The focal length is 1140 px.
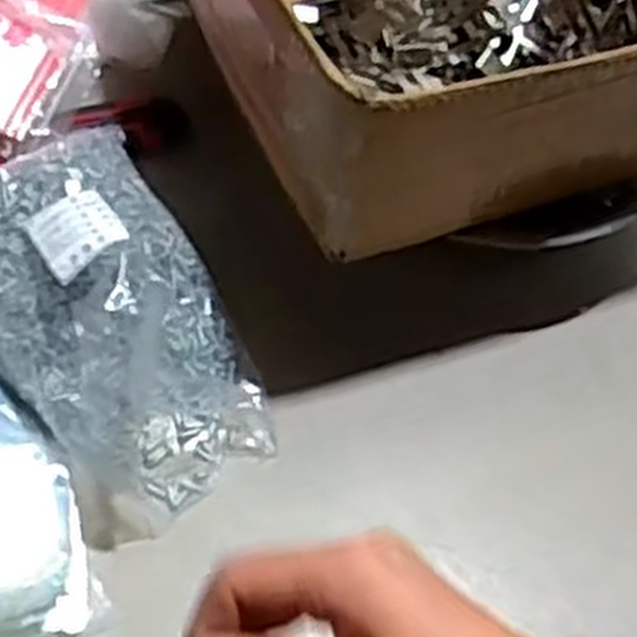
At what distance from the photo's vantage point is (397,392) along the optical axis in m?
0.66

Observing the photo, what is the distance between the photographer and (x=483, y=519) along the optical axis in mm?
615

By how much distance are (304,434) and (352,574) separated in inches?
9.52

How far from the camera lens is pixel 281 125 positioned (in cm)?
60.3

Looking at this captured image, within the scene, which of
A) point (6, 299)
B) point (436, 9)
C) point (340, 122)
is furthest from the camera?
point (436, 9)

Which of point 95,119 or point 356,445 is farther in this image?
point 95,119

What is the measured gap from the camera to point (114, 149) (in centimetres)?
67.4

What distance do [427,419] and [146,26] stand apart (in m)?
0.35

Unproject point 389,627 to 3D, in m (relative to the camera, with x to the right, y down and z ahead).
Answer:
(0.024, 0.102, 0.385)

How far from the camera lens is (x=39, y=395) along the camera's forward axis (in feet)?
1.96

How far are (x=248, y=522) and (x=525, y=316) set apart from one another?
21.2 centimetres

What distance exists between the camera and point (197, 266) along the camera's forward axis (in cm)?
63.8

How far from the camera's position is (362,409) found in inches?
25.74

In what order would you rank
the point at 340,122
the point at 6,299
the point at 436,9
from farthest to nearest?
the point at 436,9, the point at 6,299, the point at 340,122

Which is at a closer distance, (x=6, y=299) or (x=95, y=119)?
(x=6, y=299)

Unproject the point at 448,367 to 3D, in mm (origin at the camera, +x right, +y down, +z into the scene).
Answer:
(77, 29, 679)

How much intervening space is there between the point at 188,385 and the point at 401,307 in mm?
134

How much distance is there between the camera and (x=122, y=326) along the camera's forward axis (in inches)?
24.27

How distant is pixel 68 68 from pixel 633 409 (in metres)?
0.40

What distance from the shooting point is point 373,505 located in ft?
2.01

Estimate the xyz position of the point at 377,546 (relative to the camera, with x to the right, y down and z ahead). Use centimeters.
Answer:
(2.0, 7.9, 40.1)

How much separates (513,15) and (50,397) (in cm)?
33.9

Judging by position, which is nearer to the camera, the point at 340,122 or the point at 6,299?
the point at 340,122
